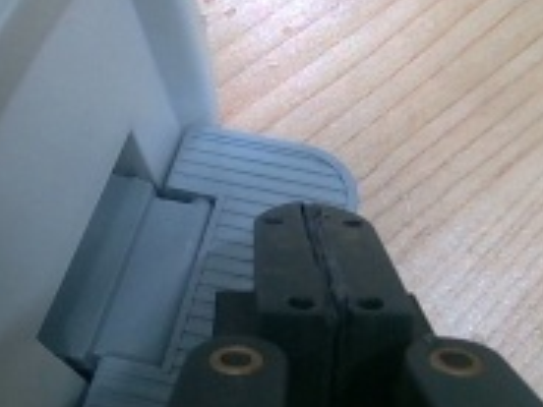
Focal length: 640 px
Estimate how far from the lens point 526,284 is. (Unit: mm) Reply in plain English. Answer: The camera is 123 millimeters from point 526,284.
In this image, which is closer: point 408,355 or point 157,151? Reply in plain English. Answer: That would be point 408,355.
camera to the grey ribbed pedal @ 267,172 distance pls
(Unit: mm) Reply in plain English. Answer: 115 millimeters from the camera.
